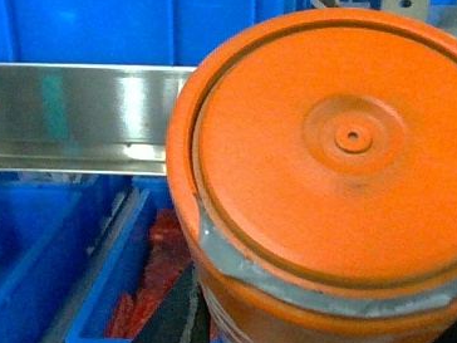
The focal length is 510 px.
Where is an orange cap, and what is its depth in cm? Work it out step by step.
Location: (357, 205)
Opposite edges: (217, 49), (452, 323)
Apparent span = sqrt((452 - 217)^2 + (323 - 49)^2) = 361 px
Real span ≈ 4.6 cm
Distance = focal length * real span / apparent span = 510 * 4.6 / 361 = 6.5 cm
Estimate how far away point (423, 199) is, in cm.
6.1
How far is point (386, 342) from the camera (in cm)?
6.3
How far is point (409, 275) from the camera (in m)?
0.059
